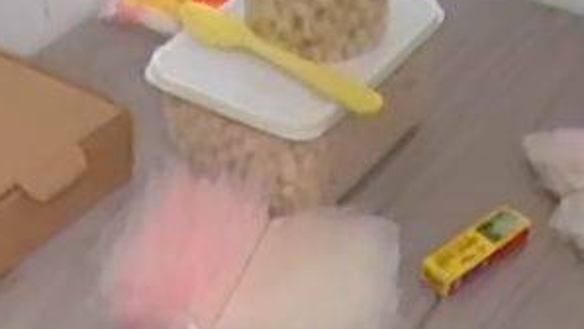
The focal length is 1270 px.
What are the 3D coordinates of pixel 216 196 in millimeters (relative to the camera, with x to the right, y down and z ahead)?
(-46, 20, 791)

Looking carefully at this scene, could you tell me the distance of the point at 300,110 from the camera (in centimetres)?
82.1

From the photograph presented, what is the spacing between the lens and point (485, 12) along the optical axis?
1187 millimetres

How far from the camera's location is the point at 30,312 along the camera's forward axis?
789 mm

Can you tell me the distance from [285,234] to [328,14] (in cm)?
14.9

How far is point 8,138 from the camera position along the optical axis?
2.653 feet

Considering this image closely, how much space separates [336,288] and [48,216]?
7.25 inches

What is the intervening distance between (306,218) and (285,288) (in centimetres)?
5.4

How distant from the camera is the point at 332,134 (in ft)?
2.70

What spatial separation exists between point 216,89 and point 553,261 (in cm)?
25.4

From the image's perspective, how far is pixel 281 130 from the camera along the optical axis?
0.81 m

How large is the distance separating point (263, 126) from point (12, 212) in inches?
6.32

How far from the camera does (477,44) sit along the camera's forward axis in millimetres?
1187

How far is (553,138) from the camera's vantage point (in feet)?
3.11

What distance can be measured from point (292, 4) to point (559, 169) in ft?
0.81

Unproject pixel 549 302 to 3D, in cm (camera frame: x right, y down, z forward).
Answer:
(17.1, 9.2, 83.3)

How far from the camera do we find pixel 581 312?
831mm

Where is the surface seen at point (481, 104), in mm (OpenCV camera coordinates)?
(176, -56, 1184)
